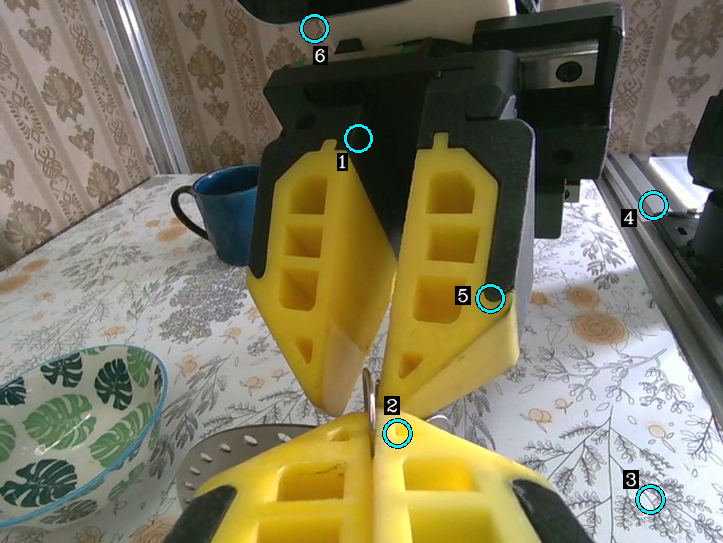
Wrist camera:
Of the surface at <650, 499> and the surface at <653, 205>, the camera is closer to the surface at <650, 499>.
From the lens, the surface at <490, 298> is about 8.9 cm away.
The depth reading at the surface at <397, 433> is 8.1 cm.
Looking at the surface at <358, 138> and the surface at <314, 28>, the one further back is the surface at <314, 28>.
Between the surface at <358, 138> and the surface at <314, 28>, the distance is 62.0 cm.
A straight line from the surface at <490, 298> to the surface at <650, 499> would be 22.3 cm long.
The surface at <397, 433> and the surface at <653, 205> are 54.8 cm apart.
